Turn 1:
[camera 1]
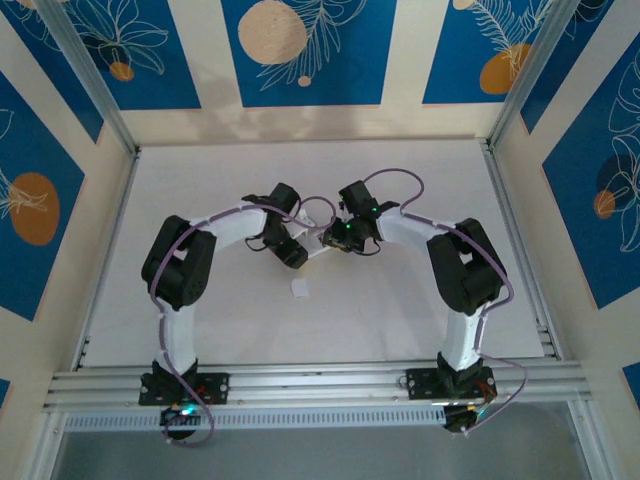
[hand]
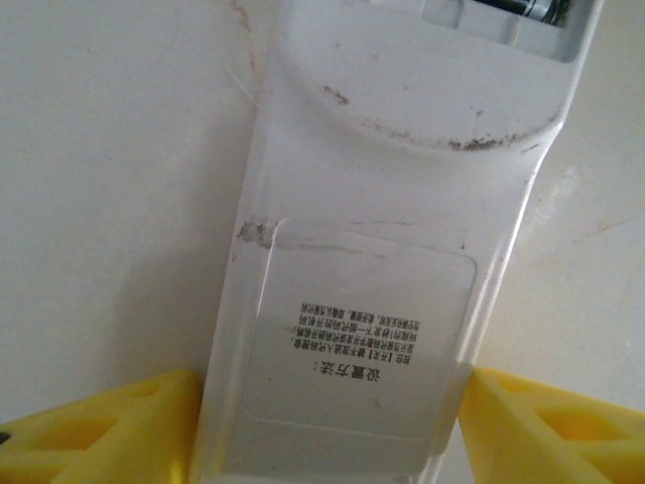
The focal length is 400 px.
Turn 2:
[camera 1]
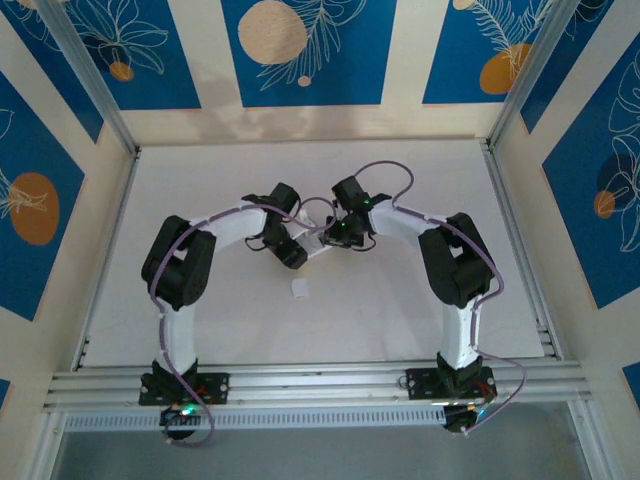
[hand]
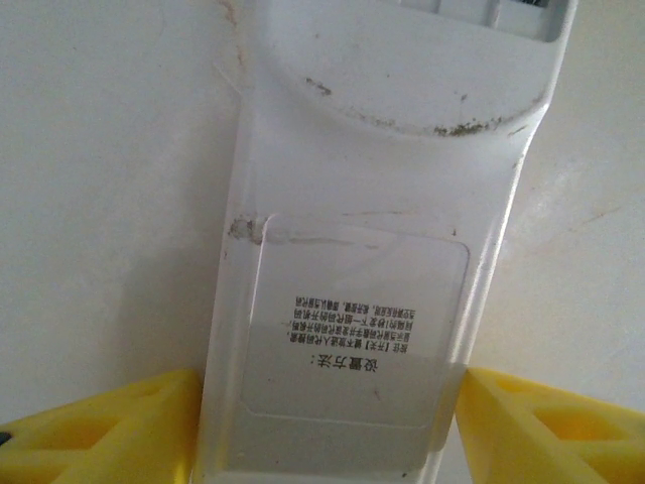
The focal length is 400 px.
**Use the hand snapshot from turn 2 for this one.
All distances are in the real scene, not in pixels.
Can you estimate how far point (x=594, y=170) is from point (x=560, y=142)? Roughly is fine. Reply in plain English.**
Somewhere around 1 centimetre.

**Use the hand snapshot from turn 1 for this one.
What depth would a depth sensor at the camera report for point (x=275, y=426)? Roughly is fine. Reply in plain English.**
Around 8 centimetres.

